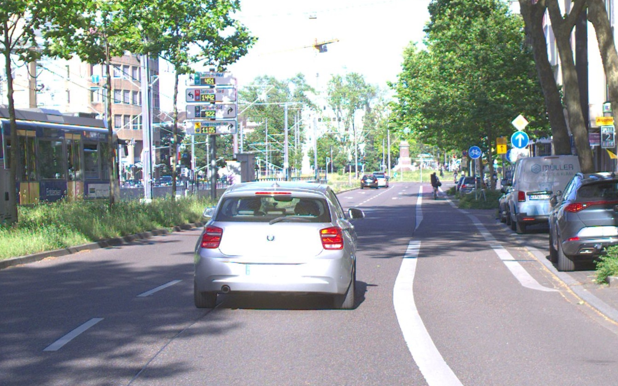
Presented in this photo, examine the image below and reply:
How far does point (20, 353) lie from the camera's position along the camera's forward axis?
13.2 meters

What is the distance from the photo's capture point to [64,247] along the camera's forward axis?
28.4 m

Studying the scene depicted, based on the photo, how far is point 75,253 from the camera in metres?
28.7

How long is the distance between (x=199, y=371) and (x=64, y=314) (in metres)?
5.06

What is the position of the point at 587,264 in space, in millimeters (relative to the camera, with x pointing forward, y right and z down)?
(24328, 4258, 1080)

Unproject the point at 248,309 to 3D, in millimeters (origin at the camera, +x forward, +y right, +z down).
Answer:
(17429, -660, 1269)

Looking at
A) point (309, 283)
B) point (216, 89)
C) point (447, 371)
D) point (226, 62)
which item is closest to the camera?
point (447, 371)

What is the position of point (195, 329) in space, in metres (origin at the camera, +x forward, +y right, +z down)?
(15.27, -1.09, 1.30)

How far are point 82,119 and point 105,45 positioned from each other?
7.41 metres

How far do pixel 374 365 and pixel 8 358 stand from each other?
2.93 meters

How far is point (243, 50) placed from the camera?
49810 mm

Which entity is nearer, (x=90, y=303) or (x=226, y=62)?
(x=90, y=303)

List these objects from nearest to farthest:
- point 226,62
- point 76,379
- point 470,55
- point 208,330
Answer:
1. point 76,379
2. point 208,330
3. point 226,62
4. point 470,55

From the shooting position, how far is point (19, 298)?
61.9 ft

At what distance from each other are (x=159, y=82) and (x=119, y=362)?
55.8 metres

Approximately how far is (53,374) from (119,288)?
886 centimetres

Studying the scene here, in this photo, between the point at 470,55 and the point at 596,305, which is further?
the point at 470,55

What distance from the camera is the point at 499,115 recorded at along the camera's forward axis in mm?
74693

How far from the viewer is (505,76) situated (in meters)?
79.0

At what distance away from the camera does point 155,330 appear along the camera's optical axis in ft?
50.5

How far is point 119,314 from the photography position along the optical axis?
54.9 feet

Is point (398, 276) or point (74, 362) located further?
point (398, 276)

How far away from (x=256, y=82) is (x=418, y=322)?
135ft
